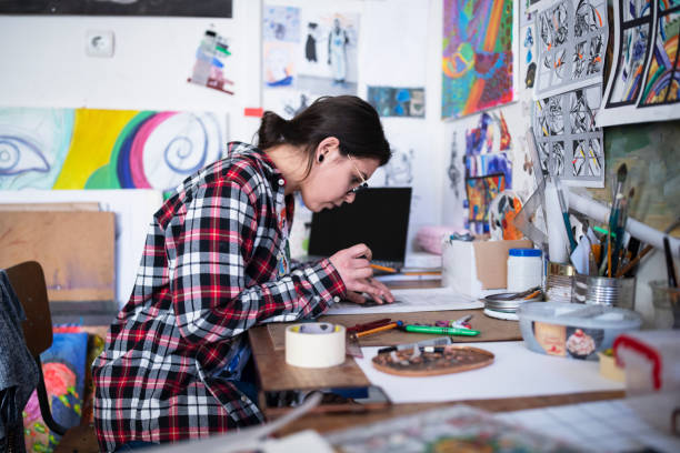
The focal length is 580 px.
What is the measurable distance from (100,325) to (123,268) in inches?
8.1

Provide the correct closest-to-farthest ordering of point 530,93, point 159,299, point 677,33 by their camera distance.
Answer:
point 677,33 < point 159,299 < point 530,93

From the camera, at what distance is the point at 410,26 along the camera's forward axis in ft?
6.74

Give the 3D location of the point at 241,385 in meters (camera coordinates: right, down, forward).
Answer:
(-0.19, 0.31, 1.11)

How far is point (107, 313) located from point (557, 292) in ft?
4.85

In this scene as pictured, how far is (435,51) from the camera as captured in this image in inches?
81.3

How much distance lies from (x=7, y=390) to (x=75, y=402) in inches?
29.2

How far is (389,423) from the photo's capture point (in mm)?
563

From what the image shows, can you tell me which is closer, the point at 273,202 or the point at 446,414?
the point at 446,414

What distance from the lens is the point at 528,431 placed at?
54 cm

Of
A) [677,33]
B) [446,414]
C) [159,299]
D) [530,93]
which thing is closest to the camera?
[446,414]

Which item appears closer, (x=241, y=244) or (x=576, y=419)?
(x=576, y=419)

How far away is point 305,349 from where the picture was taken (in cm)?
79

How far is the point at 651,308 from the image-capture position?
96cm

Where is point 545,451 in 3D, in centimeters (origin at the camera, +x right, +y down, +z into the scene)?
(17, 19, 48)

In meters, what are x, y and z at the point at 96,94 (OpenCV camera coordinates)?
(-0.83, -0.45, 1.96)

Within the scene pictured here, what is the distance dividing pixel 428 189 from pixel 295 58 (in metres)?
0.66

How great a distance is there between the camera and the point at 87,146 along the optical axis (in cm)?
196

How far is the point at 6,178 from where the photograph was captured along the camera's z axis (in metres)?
1.93

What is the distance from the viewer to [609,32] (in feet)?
3.55

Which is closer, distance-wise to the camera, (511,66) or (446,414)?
(446,414)

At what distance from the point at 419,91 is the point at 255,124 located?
601 mm

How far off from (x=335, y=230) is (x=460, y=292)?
0.59 m
